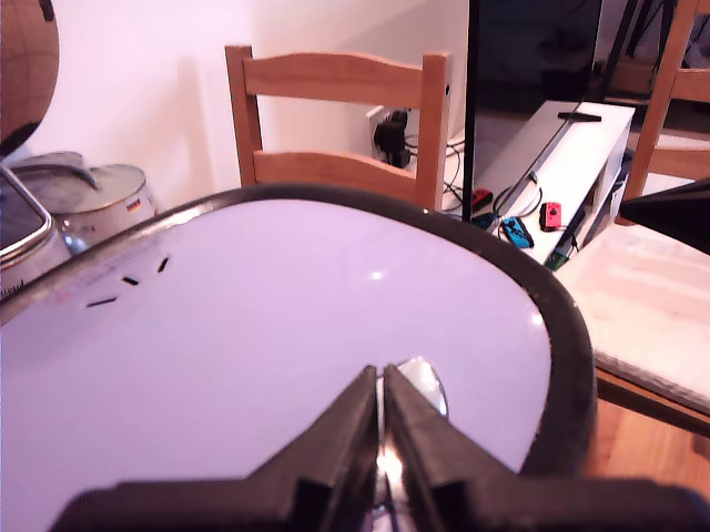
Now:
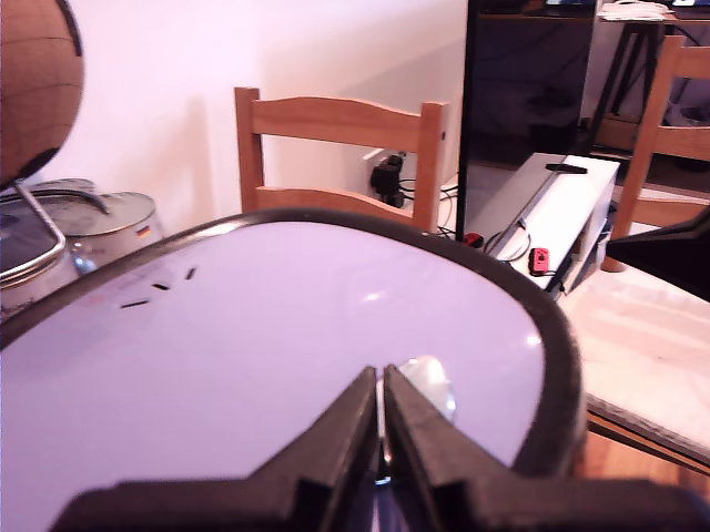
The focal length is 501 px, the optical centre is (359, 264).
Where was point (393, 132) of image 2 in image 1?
[394, 88]
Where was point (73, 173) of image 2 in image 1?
[61, 145]
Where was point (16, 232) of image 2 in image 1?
[4, 211]
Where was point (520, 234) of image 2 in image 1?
[531, 188]
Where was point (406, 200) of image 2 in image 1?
[412, 157]
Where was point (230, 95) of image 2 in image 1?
[221, 55]
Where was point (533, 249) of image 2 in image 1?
[544, 204]
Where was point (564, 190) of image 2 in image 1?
[577, 139]
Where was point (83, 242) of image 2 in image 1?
[72, 219]
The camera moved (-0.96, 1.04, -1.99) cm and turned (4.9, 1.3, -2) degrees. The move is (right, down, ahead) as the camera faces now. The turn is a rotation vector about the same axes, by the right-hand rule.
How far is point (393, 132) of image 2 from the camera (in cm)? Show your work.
Same point in image 1: (394, 88)
Lens distortion: small
Corrected for the turn = (394, 88) rotated by (-4.9, -1.3, 2) degrees = (387, 136)
Parallax in x = 387 − 393 = -6 px, too small to triangulate
Estimated depth ≈ 64.5 cm
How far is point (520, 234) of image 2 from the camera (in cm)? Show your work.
Same point in image 1: (531, 188)
Lens distortion: small
Corrected for the turn = (531, 188) rotated by (-4.9, -1.3, 2) degrees = (519, 238)
Parallax in y = 238 − 234 = 4 px, too small to triangulate
Estimated depth ≈ 122.2 cm
